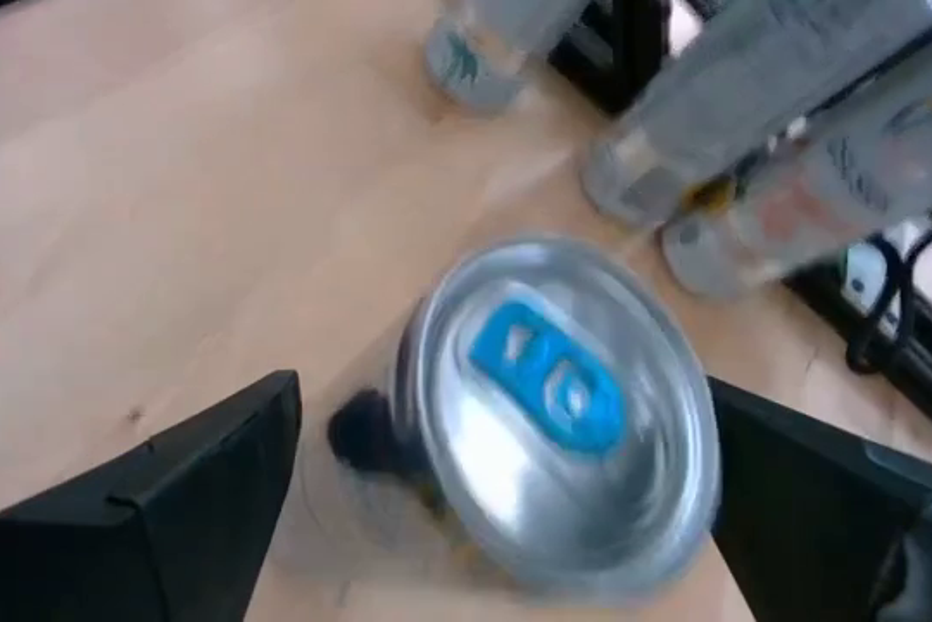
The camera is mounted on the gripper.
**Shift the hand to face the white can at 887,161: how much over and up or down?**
Jog 15.5 centimetres to the right and 3.7 centimetres up.

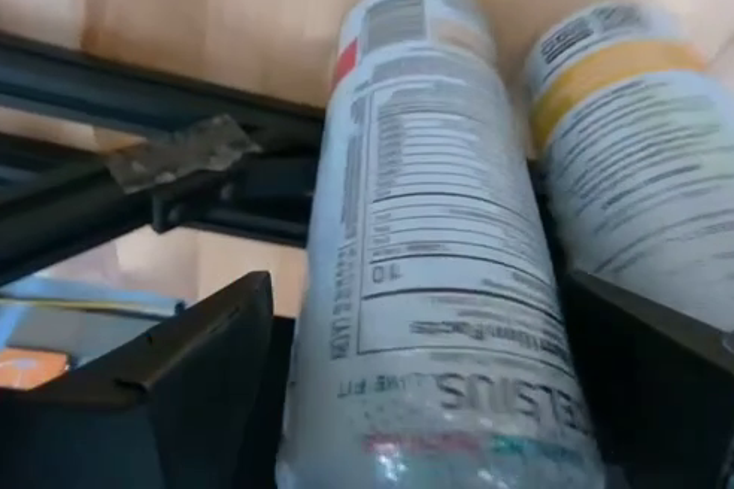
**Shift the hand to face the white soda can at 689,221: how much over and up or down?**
Jog 6.2 centimetres to the right and 1.8 centimetres up.

